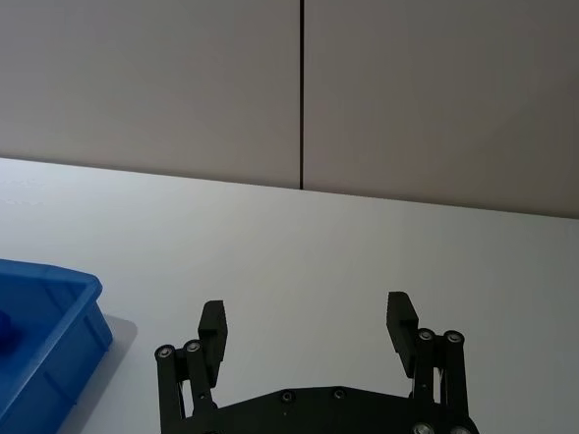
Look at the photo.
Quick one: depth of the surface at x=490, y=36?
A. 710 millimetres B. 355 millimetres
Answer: B.
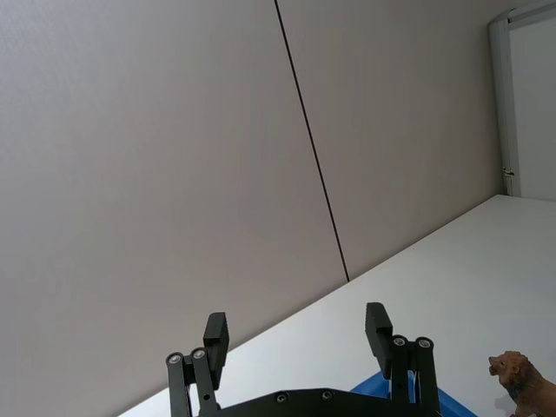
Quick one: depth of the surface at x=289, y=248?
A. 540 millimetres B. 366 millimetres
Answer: A.
